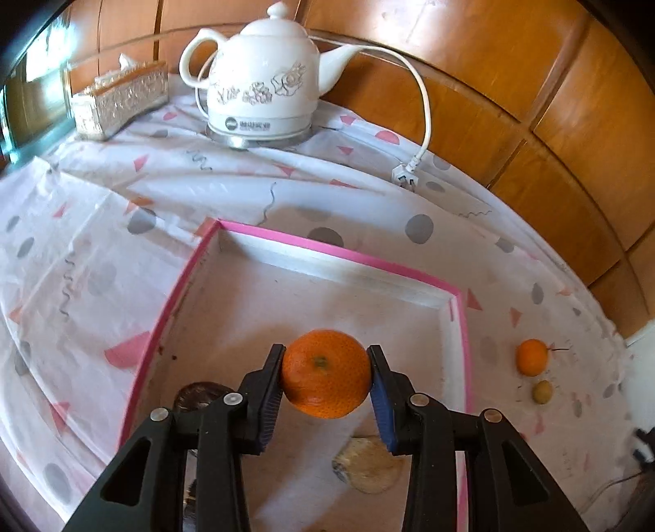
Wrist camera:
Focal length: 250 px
1. Where along the depth axis is the spot at (473,306), counting from the camera (centimetres)? Just the number.
22.2
2. I need to know which of the spot at (186,352) and the spot at (313,212) is farther from the camera.
spot at (313,212)
3. Depth of the spot at (240,171) from the viewer (centimetres)? Just the number.
22.6
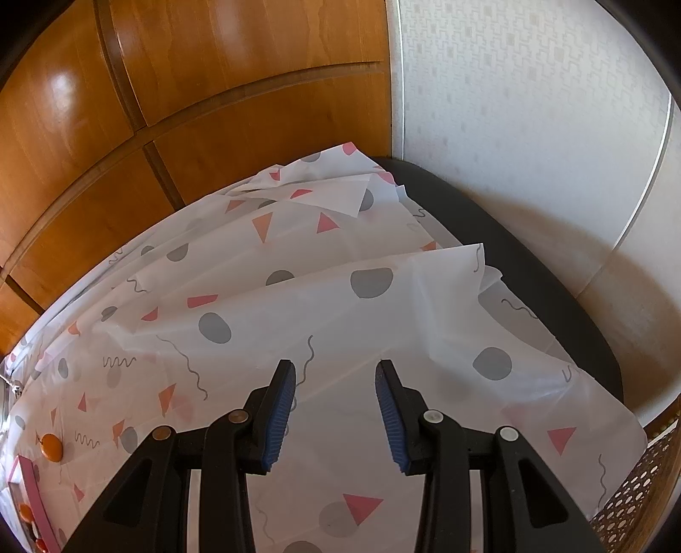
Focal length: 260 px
4. Where along the depth axis is the spot at (274,254), counting from the camera (centimetres)? Just the number.
28.1
5. I need to know which of the spot at (222,314) and the spot at (204,269) is farther from the camera.
spot at (204,269)
6. Depth of the spot at (330,252) from the viewer (centimetres)? Just the number.
27.8
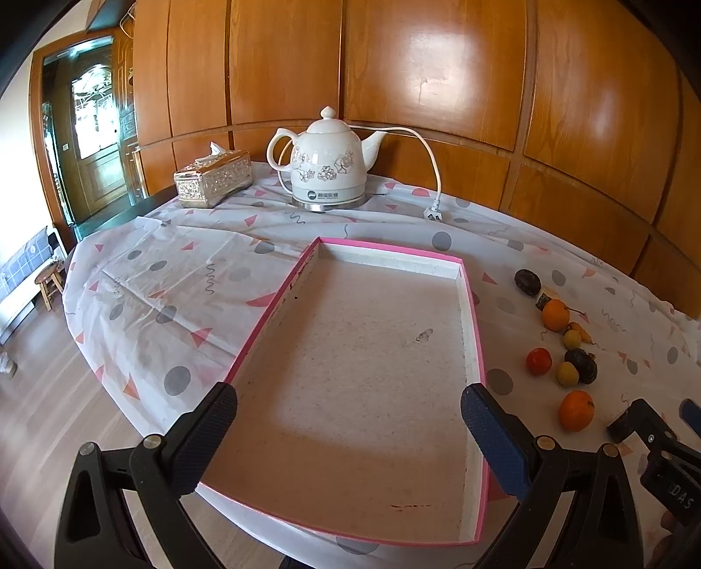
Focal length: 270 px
7. Where along the depth axis is the spot at (300,345), counting from the camera (centimetres)? Just the number.
24.5
8. I need to know which of the spot at (363,75) and the spot at (382,421) is farther from the camera.
spot at (363,75)
9. Depth of the spot at (250,111) from the viewer (centimetres)? Just the number.
58.1
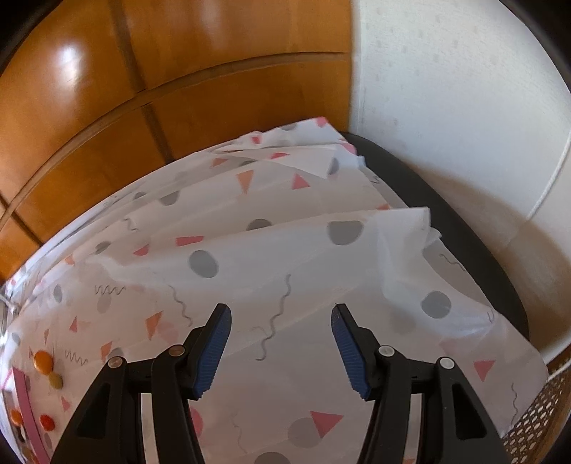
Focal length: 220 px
10. Where along the depth axis is the spot at (413,289), counting from the camera (centimetres)? Just the number.
16.7
11. I need to know which of the spot at (151,336) and the spot at (243,187) is farther from the camera.
spot at (243,187)
12. Depth of the spot at (247,145) from the viewer (centimetres)? Just the number.
32.5
